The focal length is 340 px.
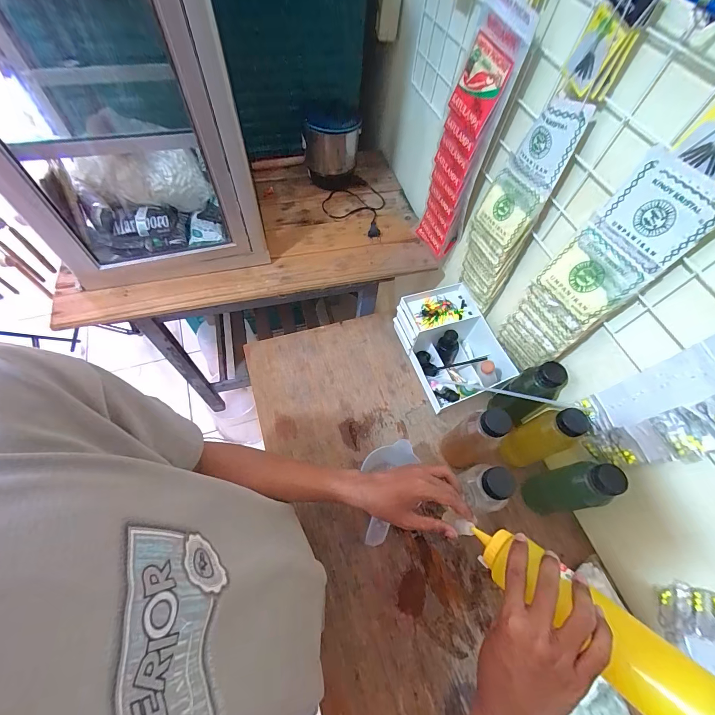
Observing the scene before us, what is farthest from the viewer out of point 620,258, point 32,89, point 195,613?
point 32,89

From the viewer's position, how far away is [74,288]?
25.69 inches

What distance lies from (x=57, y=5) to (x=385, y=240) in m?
0.773

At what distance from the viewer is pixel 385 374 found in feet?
2.309

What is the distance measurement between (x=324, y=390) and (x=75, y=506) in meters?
0.505

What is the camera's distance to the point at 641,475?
53.2 cm

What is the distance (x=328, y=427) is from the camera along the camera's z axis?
645mm

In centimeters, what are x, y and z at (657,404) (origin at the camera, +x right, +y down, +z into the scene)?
(34.6, 5.4, 38.8)

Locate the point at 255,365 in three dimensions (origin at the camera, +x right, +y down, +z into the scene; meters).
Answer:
(-0.211, 0.017, 0.693)

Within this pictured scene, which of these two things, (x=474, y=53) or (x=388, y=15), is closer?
(x=474, y=53)

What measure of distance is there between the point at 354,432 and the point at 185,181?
579mm

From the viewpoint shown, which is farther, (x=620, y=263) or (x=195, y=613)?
(x=620, y=263)

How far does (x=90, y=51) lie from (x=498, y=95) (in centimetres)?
81.7

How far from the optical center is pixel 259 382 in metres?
0.678

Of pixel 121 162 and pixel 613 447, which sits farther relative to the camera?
pixel 121 162

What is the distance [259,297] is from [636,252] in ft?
1.997

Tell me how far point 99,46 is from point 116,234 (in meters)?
0.393

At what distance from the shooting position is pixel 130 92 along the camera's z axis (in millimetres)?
609

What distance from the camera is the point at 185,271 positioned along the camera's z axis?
26.43 inches

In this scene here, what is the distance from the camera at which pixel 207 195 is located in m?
0.655

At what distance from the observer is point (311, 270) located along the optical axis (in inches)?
28.41

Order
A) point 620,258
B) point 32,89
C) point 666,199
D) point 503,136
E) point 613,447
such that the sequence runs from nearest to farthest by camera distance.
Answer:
1. point 666,199
2. point 620,258
3. point 613,447
4. point 503,136
5. point 32,89

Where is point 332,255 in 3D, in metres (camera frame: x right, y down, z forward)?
(-0.054, -0.226, 0.744)
